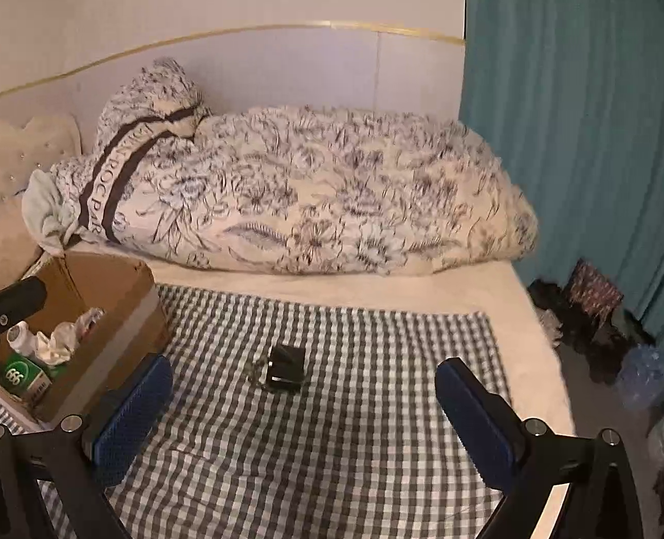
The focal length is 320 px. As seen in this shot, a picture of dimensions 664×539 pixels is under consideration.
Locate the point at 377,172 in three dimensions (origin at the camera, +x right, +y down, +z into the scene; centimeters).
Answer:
(10.6, -21.6, 68.6)

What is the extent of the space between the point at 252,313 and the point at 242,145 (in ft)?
1.300

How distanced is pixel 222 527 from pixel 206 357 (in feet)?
0.865

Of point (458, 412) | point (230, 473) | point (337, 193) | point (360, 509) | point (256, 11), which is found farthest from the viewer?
point (256, 11)

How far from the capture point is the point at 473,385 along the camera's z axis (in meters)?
0.090

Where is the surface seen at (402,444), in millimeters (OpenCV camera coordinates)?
(91, 216, 345)

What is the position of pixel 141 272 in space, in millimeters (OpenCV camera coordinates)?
(-259, 5, 379)

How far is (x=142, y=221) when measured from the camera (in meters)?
0.563

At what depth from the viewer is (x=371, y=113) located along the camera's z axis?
805mm

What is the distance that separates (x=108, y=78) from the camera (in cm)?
108.6

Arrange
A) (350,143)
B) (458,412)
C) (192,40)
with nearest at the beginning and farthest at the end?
1. (458,412)
2. (350,143)
3. (192,40)

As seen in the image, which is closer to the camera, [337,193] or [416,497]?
[416,497]

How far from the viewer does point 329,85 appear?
1071 mm

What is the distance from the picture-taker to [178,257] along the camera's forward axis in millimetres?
594

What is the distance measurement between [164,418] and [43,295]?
308mm

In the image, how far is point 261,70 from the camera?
1.055 meters

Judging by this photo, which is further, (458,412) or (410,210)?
(410,210)

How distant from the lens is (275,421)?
37.1 cm

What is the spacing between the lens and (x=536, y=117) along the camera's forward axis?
3.319 feet

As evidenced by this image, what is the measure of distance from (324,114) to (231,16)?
2.398 ft

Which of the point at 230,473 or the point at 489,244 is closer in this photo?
the point at 230,473

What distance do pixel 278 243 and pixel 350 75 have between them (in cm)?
83.7

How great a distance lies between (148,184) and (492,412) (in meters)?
0.693
